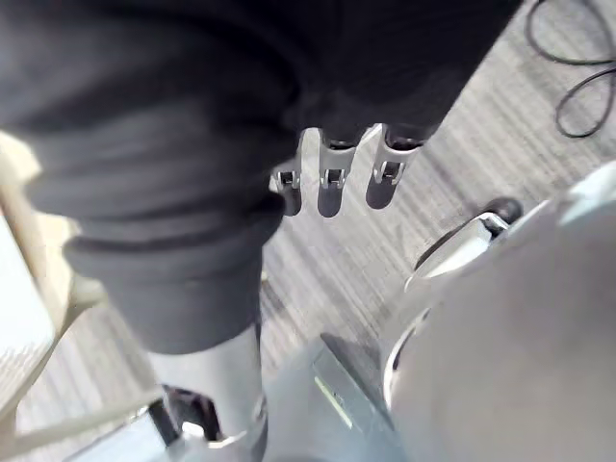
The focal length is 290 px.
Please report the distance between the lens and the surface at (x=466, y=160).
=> 0.518 m
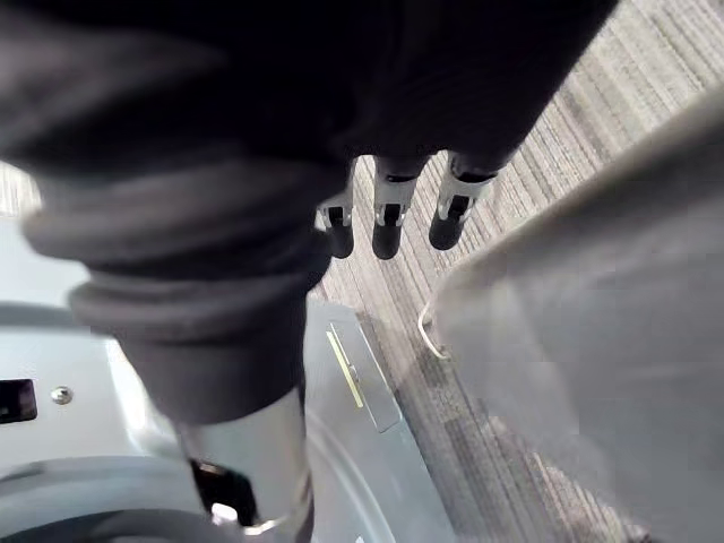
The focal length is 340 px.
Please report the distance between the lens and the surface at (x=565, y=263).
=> 0.129 m
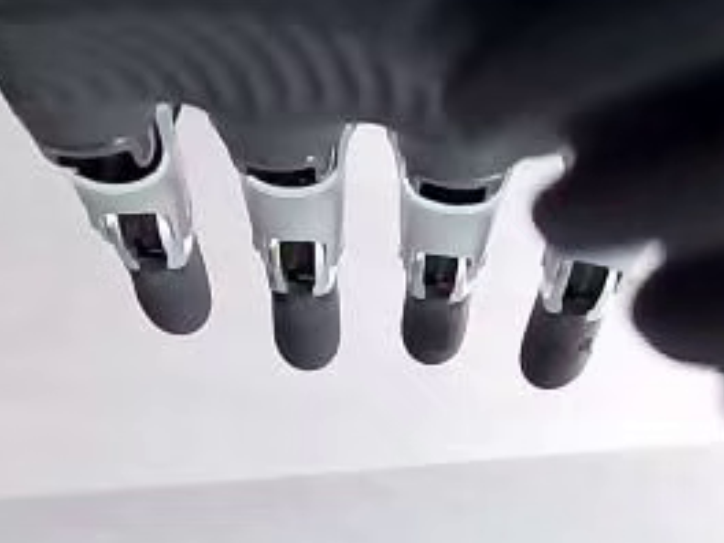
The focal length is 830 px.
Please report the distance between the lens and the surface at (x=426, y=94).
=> 0.090 m
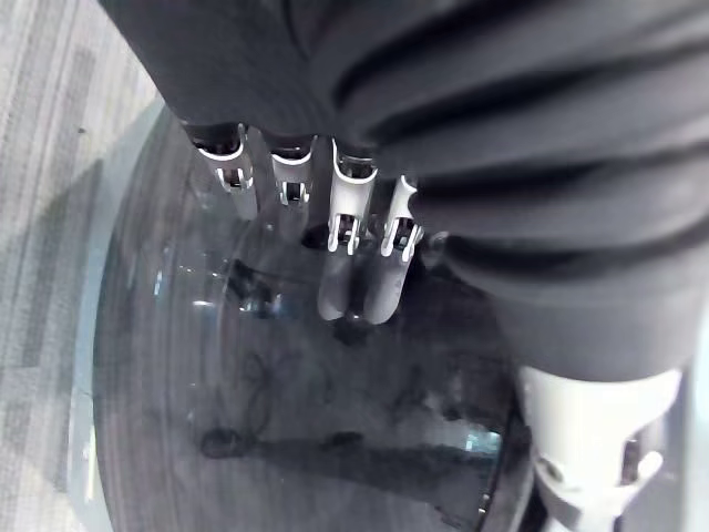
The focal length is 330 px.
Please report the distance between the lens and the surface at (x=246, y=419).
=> 0.219 m
